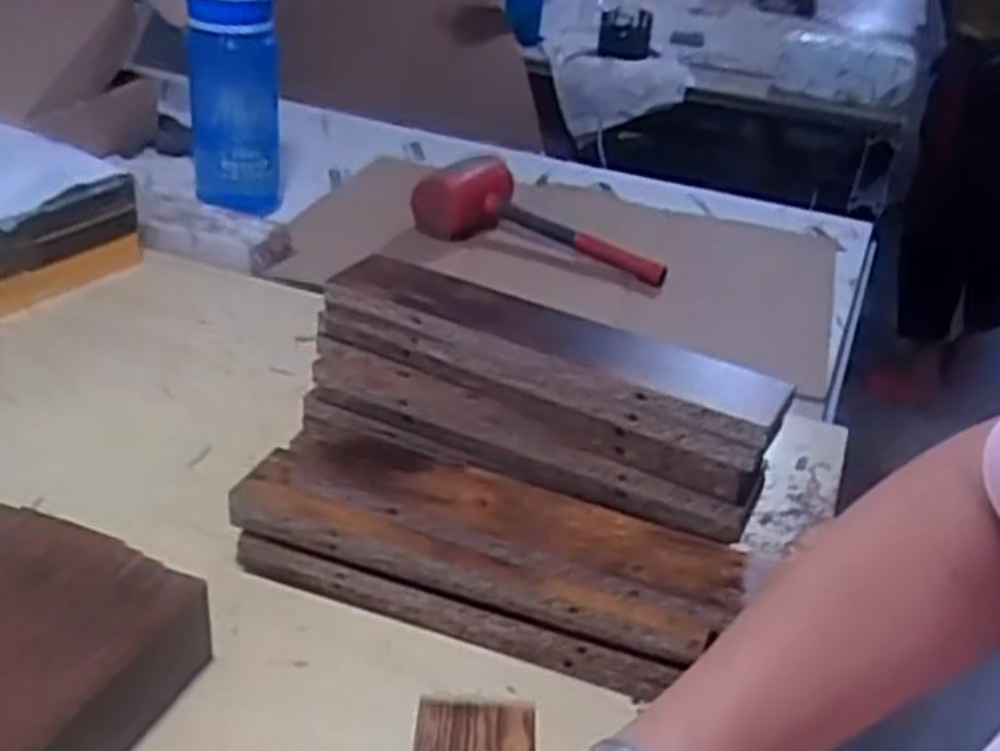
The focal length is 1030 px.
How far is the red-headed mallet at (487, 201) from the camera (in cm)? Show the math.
Edges: (410, 208), (665, 265)
True span ≈ 30.3 cm
Span in the image = √((665 - 410)² + (265 - 208)²) = 261 px
Depth = focal length · true span / span in the image = 1030 · 30.3 / 261 = 119.6 cm
